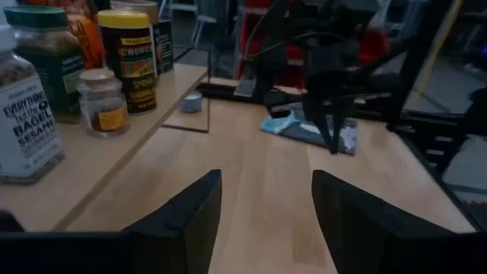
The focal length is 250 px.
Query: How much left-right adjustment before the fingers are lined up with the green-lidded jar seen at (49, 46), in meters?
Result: 0.189 m left.
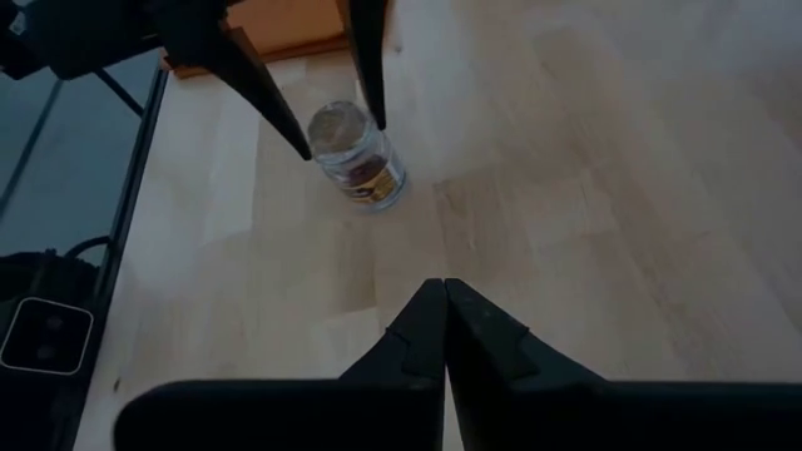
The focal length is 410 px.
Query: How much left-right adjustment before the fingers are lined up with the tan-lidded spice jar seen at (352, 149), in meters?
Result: 0.039 m left.
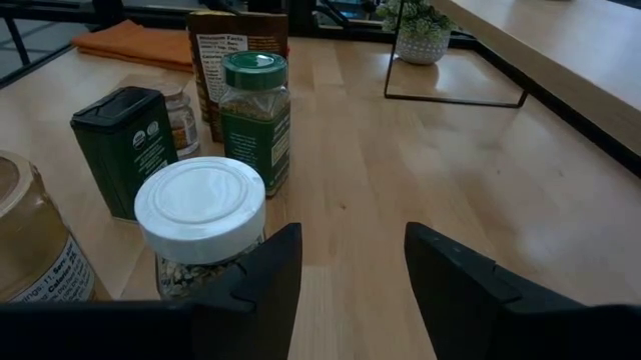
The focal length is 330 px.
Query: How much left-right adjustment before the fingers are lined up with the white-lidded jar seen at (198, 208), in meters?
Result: 0.053 m left.
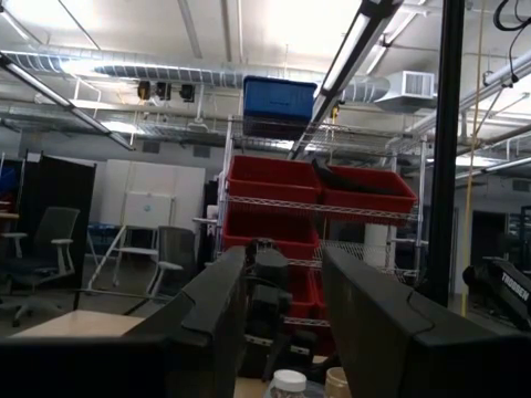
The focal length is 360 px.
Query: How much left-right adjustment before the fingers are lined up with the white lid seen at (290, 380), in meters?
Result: 0.036 m right.
